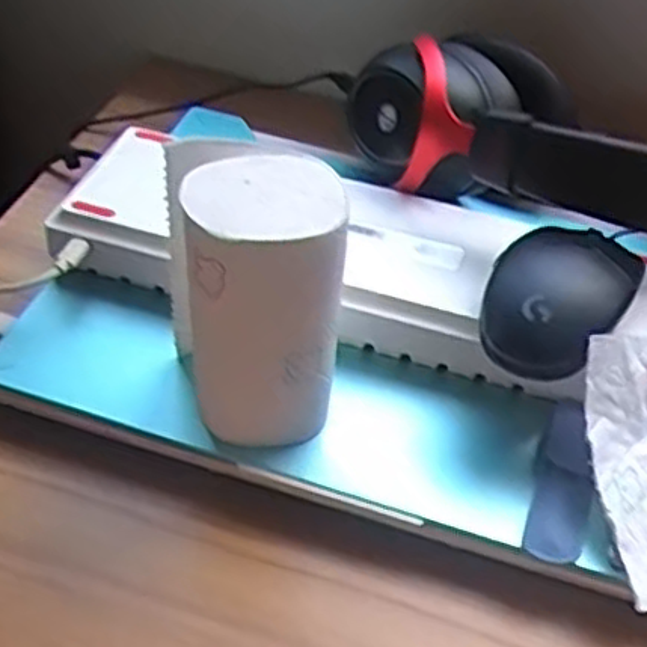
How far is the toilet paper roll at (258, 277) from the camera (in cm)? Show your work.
Endpoints: (254, 146), (254, 446)
Physical size ≈ 12.7 cm
Apparent size = 446 - 146 = 300 px
Focal length ≈ 910 px
Depth = focal length · physical size / apparent size = 910 · 12.7 / 300 = 38.5 cm
